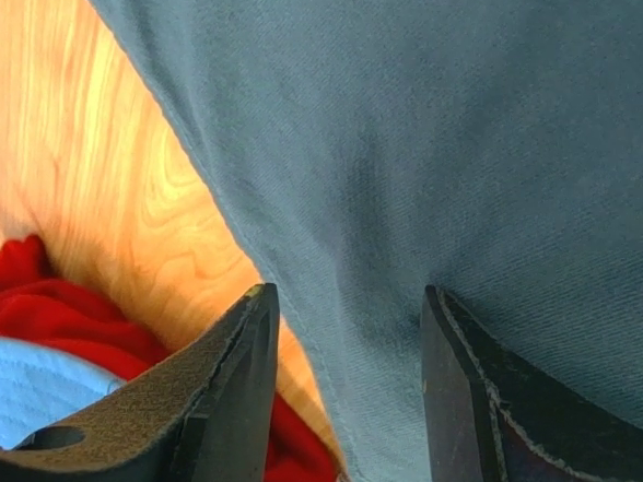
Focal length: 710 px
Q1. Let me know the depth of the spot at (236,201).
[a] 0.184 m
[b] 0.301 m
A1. [a]

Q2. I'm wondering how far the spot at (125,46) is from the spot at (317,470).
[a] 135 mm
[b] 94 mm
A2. [a]

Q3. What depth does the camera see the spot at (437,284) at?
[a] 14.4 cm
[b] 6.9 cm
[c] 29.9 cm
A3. [a]

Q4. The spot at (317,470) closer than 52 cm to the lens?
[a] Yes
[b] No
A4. [a]

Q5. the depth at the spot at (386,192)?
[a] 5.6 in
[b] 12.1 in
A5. [a]

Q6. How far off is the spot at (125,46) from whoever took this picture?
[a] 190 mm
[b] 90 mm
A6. [a]

